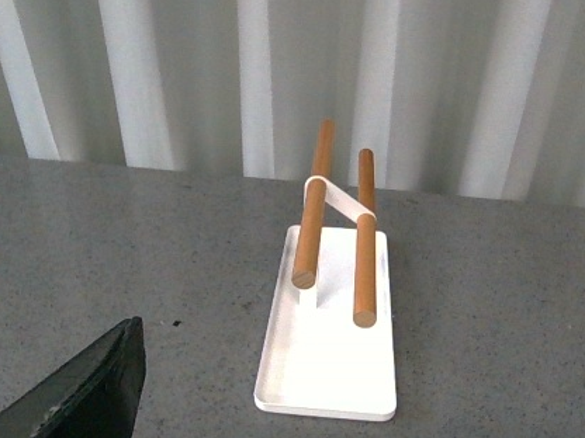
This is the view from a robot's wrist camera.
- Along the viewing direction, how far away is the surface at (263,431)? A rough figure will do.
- 0.40 metres
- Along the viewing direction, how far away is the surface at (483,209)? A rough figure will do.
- 0.68 metres
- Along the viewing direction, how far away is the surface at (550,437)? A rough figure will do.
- 0.40 metres
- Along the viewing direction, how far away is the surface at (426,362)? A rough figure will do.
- 0.46 metres
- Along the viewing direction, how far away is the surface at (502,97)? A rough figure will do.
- 0.63 metres
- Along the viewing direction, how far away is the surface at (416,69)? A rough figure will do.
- 0.63 metres
